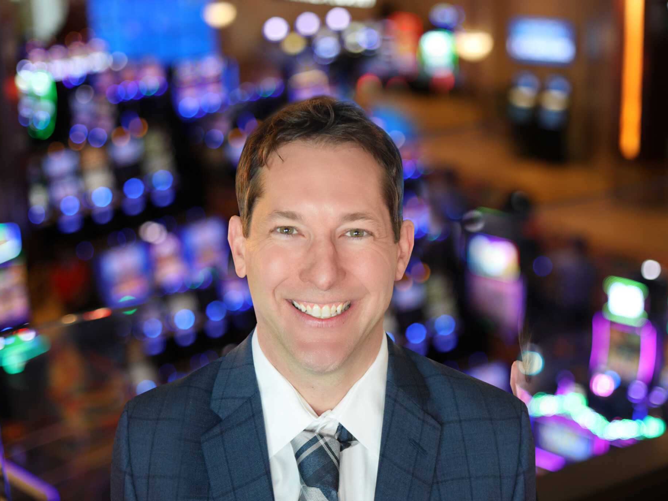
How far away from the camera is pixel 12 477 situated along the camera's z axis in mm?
1987

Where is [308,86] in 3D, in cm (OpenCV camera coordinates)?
(-29, -188, 989)

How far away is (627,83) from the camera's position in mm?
10182

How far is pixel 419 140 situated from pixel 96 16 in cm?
460

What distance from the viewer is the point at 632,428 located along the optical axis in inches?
216

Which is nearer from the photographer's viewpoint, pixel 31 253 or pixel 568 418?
pixel 568 418

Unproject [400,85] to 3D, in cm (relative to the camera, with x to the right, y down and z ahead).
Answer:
(88, -218, 1142)

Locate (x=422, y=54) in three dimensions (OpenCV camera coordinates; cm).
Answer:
(119, -263, 1164)

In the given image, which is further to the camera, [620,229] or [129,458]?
[620,229]

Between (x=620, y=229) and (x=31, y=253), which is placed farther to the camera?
(x=620, y=229)

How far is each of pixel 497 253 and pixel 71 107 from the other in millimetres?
4046

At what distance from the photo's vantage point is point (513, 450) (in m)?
1.46

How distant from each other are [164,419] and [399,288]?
669 cm

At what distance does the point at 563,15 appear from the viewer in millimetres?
10571

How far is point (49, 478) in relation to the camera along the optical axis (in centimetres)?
217

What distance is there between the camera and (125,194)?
828 cm

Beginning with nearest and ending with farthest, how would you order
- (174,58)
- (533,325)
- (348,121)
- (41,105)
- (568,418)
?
(348,121)
(533,325)
(568,418)
(41,105)
(174,58)

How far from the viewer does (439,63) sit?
38.3ft

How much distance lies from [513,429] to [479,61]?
1063 cm

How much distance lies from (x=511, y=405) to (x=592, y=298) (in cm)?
609

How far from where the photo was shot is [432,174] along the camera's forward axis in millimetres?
9988

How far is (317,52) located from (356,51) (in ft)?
2.39

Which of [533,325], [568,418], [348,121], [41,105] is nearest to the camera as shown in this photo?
[348,121]
